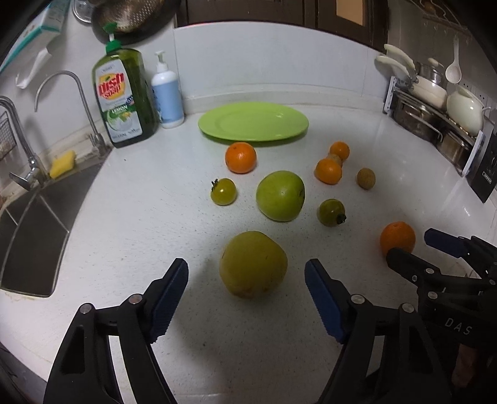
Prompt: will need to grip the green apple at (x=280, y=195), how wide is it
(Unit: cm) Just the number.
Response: 4.7

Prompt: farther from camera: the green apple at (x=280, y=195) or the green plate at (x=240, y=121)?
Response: green plate

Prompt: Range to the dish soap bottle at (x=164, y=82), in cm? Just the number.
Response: 29.9

